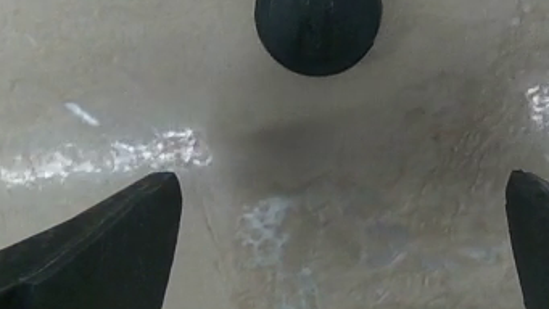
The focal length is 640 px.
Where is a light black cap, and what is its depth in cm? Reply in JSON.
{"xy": [319, 12], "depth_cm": 14.7}
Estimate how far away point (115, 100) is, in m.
0.168
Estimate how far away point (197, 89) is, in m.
0.166
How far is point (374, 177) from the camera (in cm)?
17.1
